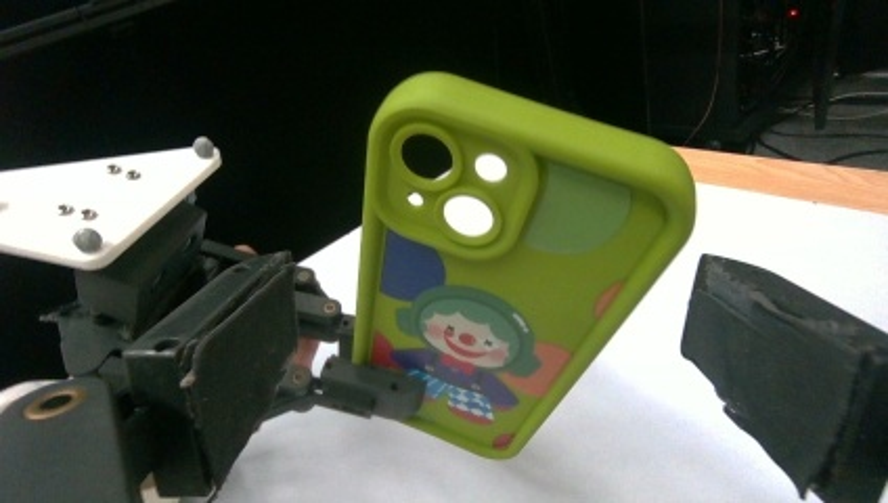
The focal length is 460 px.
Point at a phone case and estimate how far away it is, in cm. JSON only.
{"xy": [528, 202], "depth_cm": 9.9}
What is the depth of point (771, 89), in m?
1.533
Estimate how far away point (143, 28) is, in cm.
85.8
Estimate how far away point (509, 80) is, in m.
1.500
